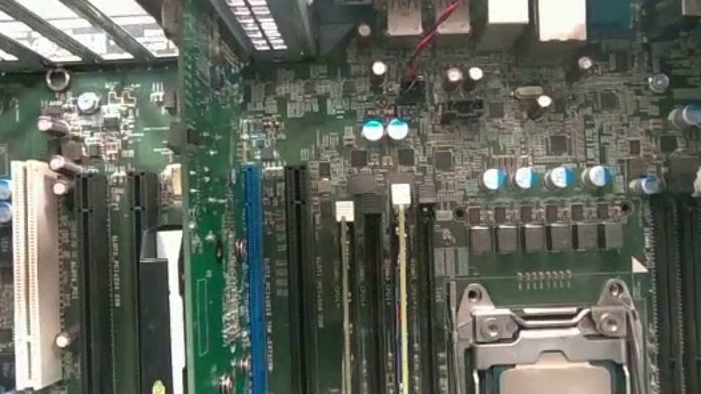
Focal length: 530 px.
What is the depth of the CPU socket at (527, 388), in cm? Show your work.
Real span ≈ 7.3 cm
Edges: (457, 390), (645, 385)
Span in pixels = sqrt((645 - 457)^2 + (390 - 385)^2) = 188 px
Distance = focal length * real span / span in pixels = 530 * 7.3 / 188 = 20.6 cm
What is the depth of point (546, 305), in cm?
20.7
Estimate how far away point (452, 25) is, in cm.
19.6
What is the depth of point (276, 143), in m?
0.211
